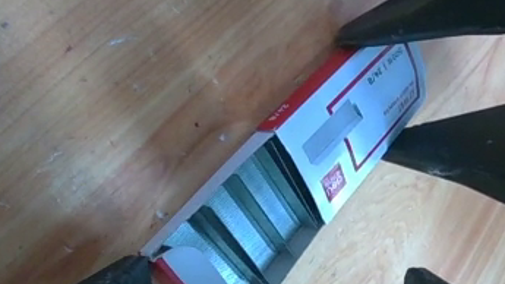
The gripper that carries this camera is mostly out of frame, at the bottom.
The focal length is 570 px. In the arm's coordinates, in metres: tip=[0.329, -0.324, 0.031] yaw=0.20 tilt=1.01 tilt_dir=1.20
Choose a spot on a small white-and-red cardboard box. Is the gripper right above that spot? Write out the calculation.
Small white-and-red cardboard box: at (224, 252)
Where the gripper would land: (222, 261)
Error right in the picture: about 0.001 m
Error up in the picture: about 0.003 m
Picture right, in the arm's axes = (cos(yaw), sin(yaw)) = (cos(0.20), sin(0.20)) = (0.980, 0.199)
Picture up, in the arm's axes = (-sin(yaw), cos(yaw)) = (-0.199, 0.980)
Move = error right * picture right + error up * picture up = 0.001 * (0.980, 0.199) + 0.003 * (-0.199, 0.980) = (0.000, 0.003) m
New position = tip + move = (0.329, -0.324) + (0.000, 0.003) = (0.329, -0.321) m
Length of the move = sqrt(0.000^2 + 0.003^2) = 0.003 m
Lined up (within 0.02 m)? 0.003 < 0.02, so yes
